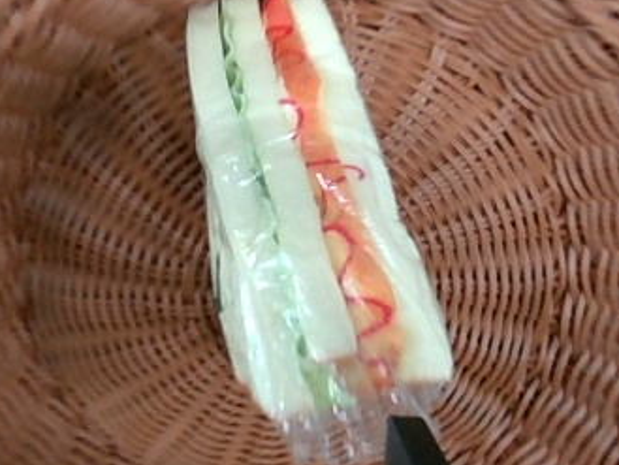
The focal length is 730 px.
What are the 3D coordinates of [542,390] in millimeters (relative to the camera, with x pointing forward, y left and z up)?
(315, -95, -65)

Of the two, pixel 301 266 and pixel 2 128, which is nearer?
pixel 301 266

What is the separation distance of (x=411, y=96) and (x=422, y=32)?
2.4cm

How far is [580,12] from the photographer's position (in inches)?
9.08

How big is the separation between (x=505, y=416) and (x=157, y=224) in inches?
6.57

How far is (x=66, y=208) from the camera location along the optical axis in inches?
10.97

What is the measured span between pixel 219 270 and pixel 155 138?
8.2 cm

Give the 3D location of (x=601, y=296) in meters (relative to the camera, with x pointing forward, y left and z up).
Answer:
(0.295, -0.111, -0.024)

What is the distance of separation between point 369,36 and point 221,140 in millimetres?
86

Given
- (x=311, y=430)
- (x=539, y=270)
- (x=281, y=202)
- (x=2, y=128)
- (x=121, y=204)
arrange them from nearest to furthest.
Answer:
(x=311, y=430)
(x=281, y=202)
(x=2, y=128)
(x=121, y=204)
(x=539, y=270)

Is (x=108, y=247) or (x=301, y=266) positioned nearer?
(x=301, y=266)

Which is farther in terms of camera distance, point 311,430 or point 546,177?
point 546,177

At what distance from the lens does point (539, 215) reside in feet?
0.967

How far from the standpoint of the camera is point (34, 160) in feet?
0.886

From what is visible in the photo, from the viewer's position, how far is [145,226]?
0.919 feet

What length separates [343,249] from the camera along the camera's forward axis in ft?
0.625

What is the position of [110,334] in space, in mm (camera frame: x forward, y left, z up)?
(287, 80, -41)

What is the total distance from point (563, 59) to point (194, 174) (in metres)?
0.136

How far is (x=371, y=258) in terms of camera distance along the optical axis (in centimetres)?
19.0

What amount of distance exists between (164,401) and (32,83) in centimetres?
13.8

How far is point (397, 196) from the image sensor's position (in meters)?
0.285

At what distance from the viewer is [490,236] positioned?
29.6 cm

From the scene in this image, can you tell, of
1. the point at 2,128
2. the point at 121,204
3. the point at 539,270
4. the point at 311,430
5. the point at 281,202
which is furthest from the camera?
the point at 539,270
